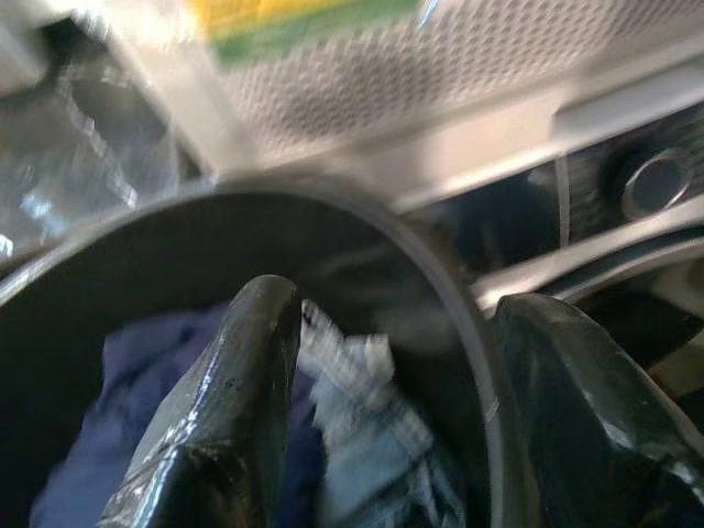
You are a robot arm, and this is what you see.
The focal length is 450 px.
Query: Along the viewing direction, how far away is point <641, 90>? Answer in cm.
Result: 29.6 centimetres
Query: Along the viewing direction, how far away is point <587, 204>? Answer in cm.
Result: 34.8 centimetres
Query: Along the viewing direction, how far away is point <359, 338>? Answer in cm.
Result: 28.8 centimetres
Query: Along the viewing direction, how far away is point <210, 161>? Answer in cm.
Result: 24.2 centimetres
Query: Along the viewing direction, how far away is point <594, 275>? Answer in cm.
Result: 38.0 centimetres
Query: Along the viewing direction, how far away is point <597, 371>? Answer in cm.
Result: 6.7 centimetres
